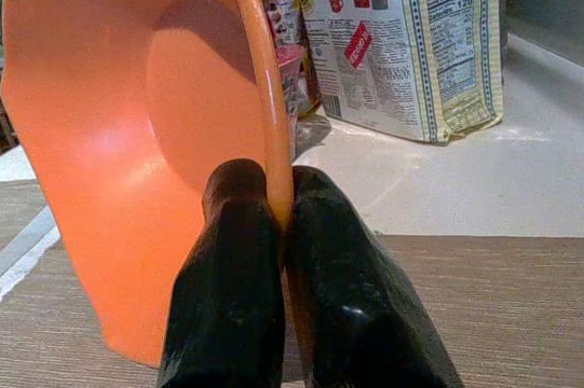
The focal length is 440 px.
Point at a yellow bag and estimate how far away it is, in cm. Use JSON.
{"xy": [401, 18], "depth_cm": 29.0}
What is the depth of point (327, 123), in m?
0.395
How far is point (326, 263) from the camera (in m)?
0.062
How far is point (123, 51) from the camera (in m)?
0.214
